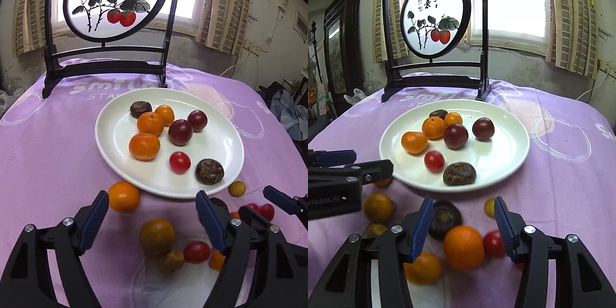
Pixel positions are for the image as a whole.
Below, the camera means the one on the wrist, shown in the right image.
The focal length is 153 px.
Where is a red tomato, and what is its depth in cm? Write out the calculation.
Pixel: (434, 161)
Endpoints: (431, 150), (438, 173)
Apparent span = sqrt((438 - 431)^2 + (173 - 150)^2) = 24 px
Actual span: about 3.3 cm
Distance from the camera = focal length * actual span / apparent span = 153 * 3.3 / 24 = 21.0 cm
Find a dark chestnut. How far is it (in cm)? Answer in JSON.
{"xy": [444, 217], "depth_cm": 15.7}
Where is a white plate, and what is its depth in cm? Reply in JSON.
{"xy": [512, 131], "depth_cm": 27.1}
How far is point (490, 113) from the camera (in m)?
0.315
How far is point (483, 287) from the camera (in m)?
0.116
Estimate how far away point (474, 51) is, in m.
0.830
